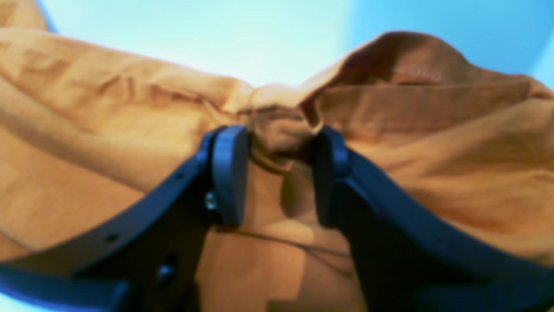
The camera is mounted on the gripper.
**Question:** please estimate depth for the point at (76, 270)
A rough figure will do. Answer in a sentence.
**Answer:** The point at (76, 270) appears at a camera distance of 45 millimeters.

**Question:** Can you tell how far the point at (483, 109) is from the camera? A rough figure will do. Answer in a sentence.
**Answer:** The point at (483, 109) lies at roughly 114 millimeters from the camera.

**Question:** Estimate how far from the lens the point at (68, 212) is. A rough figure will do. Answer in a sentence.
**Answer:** Looking through the camera, the point at (68, 212) is about 111 millimeters away.

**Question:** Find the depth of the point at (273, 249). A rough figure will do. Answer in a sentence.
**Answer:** From the lens, the point at (273, 249) is about 111 millimeters away.

